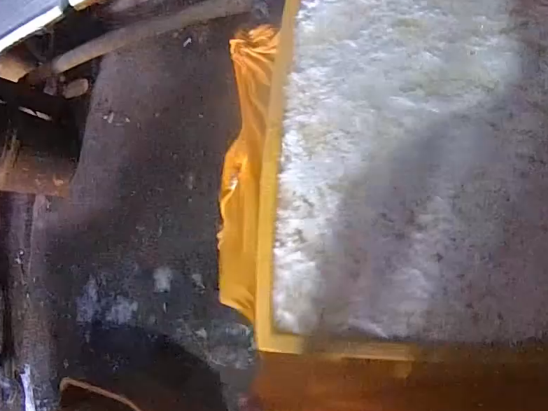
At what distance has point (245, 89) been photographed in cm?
73.5

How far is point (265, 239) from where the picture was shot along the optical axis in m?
0.573

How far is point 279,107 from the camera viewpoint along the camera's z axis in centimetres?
59.5

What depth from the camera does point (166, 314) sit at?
132.5 cm

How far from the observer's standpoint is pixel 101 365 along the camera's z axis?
142.3cm

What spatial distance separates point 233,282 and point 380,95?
36.9 cm

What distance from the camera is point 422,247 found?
1.599 ft

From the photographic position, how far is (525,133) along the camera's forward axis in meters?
0.462

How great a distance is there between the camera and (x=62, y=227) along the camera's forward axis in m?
1.569

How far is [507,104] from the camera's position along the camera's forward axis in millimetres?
477

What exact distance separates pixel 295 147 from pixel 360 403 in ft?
1.182

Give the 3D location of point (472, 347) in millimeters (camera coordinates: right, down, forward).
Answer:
(229, 165, 447)

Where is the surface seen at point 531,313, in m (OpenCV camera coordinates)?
(0.294, 0.121, 0.423)

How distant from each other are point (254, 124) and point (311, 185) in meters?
0.209

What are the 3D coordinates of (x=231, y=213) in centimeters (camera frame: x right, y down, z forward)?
(-7.1, 1.2, 72.1)
